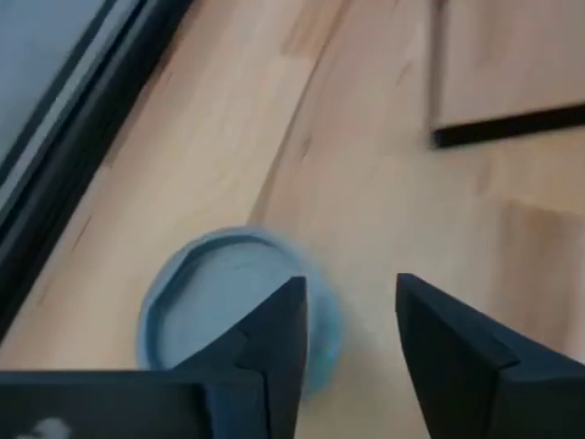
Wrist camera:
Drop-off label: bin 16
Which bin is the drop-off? Bin 16
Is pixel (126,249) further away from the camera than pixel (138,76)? No
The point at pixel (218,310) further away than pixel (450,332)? Yes
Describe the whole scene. A blurry view looks down on a light wooden surface with a round blue-grey object on it. Two black gripper fingers reach in from the bottom edge. A dark-edged grey object fills the upper left corner, and a thin black bar is at the upper right.
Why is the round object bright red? It isn't red; it's blue-grey.
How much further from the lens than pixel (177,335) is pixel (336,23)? Approx. 70 mm
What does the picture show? A round blue-grey object on a light wooden surface, seen between the dark fingers of a gripper.
